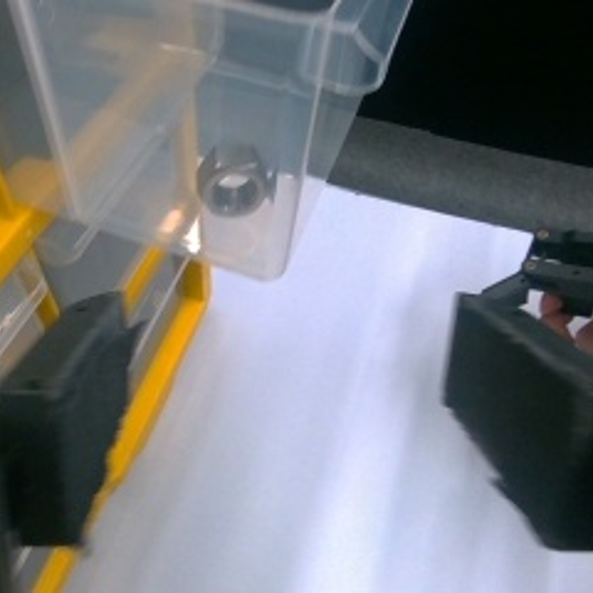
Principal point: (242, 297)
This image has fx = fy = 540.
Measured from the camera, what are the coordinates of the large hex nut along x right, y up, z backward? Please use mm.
(-2, 30, -136)
